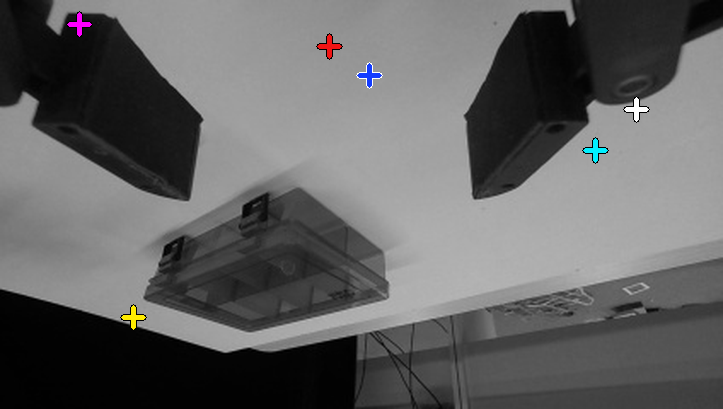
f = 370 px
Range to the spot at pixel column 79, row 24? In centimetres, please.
7.0
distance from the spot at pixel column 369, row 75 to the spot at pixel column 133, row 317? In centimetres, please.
54.4
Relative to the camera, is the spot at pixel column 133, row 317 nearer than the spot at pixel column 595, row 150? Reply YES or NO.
NO.
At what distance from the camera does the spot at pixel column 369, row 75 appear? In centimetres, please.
21.0
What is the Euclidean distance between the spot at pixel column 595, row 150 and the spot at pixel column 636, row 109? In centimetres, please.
3.6
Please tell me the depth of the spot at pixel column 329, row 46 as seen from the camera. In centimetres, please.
19.6
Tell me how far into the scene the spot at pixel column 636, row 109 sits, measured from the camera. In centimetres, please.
22.2
